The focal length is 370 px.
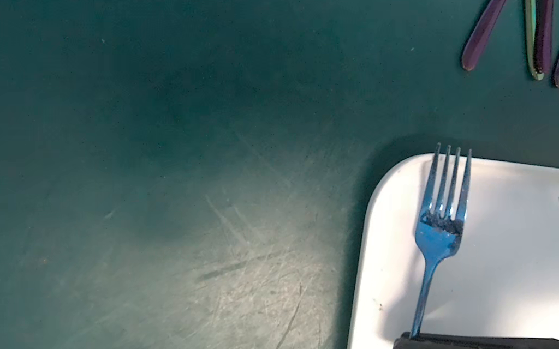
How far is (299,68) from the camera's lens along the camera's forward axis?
0.171 meters

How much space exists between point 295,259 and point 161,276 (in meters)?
0.061

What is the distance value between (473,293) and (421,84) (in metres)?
0.126

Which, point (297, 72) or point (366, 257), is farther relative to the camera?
point (366, 257)

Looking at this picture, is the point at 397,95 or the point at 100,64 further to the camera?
the point at 397,95

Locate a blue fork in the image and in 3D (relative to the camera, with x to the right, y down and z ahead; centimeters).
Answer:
(442, 211), at (9.0, 1.9, 19.3)

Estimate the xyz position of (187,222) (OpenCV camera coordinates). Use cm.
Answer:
(-4.0, 1.9, 17.8)

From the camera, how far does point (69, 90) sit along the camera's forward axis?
157mm

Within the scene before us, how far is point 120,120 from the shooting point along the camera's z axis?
16.3 cm

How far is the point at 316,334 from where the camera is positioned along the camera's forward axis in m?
0.204

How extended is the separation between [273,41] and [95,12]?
7.1 cm

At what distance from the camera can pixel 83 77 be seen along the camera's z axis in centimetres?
15.7

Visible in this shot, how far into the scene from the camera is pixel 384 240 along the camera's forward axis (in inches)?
7.74

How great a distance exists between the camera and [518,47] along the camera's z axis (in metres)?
0.193

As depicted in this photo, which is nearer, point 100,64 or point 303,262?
point 100,64

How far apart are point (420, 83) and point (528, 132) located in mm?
86

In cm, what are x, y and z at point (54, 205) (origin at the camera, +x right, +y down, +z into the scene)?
(-8.8, 1.0, 16.6)

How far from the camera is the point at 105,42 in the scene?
0.155m
